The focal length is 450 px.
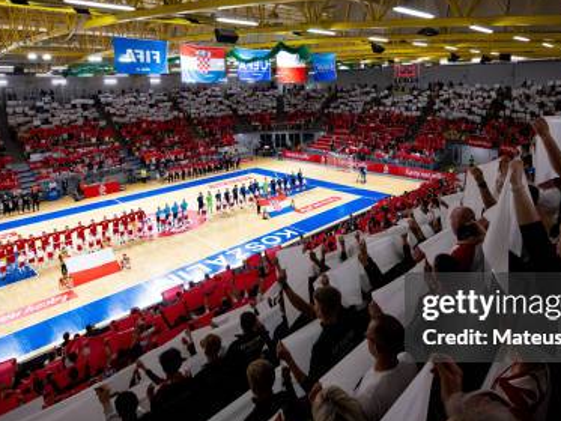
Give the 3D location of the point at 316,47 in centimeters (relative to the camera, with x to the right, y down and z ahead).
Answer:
(162, -703, 1940)

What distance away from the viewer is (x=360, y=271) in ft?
18.1

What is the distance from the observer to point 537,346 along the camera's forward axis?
7.48 ft

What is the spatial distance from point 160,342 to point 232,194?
637 inches

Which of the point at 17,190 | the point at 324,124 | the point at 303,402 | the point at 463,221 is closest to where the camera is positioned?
the point at 303,402

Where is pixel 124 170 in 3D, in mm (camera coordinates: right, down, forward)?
(-10073, -2593, 30511)

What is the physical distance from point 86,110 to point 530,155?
3317 cm

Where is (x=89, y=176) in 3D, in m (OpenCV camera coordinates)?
(-11.57, -2.06, 28.84)

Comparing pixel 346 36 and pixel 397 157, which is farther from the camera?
pixel 397 157

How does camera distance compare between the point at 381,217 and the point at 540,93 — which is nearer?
the point at 381,217

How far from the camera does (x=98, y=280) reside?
15.2 m

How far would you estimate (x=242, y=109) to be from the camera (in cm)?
4318

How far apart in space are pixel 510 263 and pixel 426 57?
24.8 meters

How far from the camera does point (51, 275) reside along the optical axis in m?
15.9

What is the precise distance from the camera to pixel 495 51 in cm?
2041

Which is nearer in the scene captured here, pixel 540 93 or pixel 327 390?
pixel 327 390

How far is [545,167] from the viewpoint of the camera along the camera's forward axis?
18.2 feet

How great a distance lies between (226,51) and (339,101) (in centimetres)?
3206

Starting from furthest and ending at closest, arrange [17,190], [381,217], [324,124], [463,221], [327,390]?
[324,124]
[17,190]
[381,217]
[463,221]
[327,390]

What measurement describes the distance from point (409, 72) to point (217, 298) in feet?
85.1

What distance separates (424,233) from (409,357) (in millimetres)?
5169

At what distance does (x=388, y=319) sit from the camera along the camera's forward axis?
2.70m

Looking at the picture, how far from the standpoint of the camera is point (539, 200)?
403 centimetres
